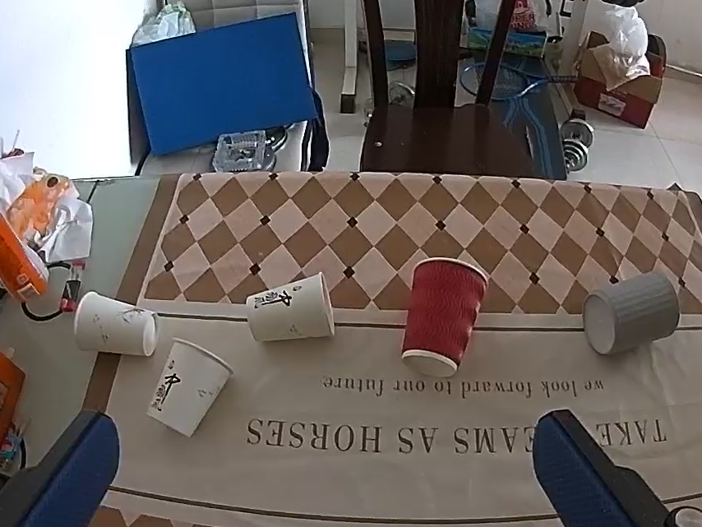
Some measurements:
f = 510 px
<question>If the gripper drifted off the white paper cup at (193, 377) and ended up over the red paper cup at (449, 288), which way did it drift, left or right?</question>
<answer>Right</answer>
<question>If the red paper cup at (449, 288) were pushed straight away from the grey ribbed cup at (627, 315), which way would it move from the camera's view, left or right?</question>
<answer>Left</answer>
<question>Which way would a fan aimed from the white paper cup at (193, 377) at the grey ribbed cup at (627, 315) push the air, right or left as seen by the camera?</question>
<answer>Right</answer>
